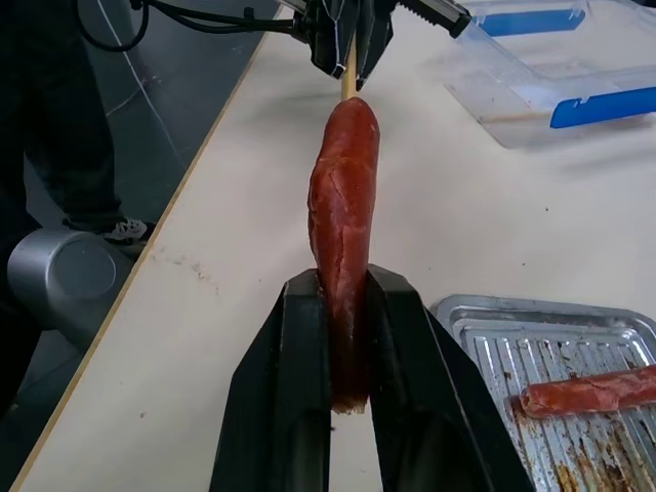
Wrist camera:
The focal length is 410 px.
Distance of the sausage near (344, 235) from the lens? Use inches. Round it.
3 inches.
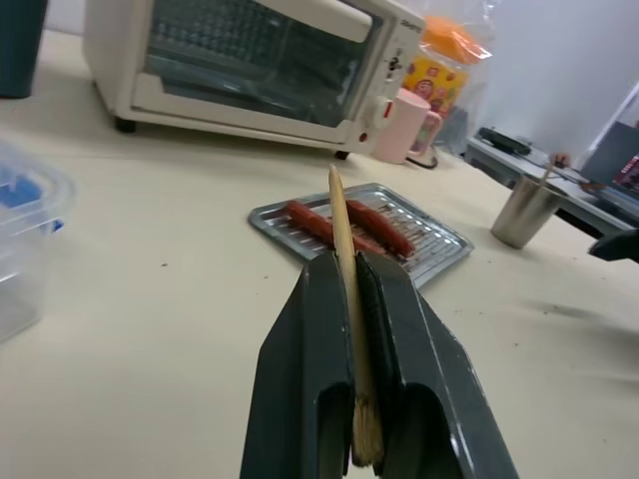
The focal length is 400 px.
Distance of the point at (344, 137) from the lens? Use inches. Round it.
19 inches.
